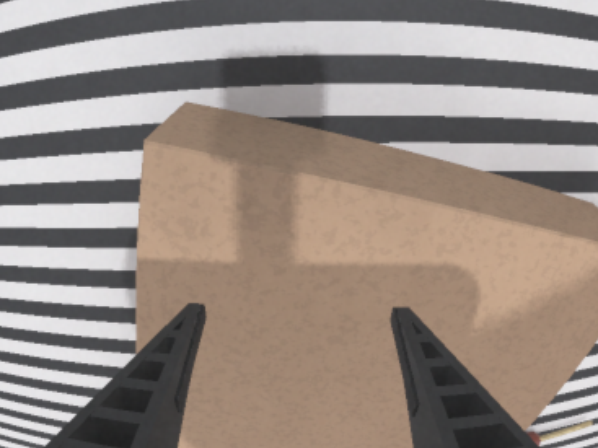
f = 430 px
the box at x=329, y=284 vs the surface at x=101, y=320, which is further away
The surface at x=101, y=320.
does the surface at x=312, y=393 sit further than 6 centimeters away from the lens
(yes/no)
Yes.
What's the distance from my viewpoint to the surface at x=25, y=272? Roughly is fine.
18 centimeters.
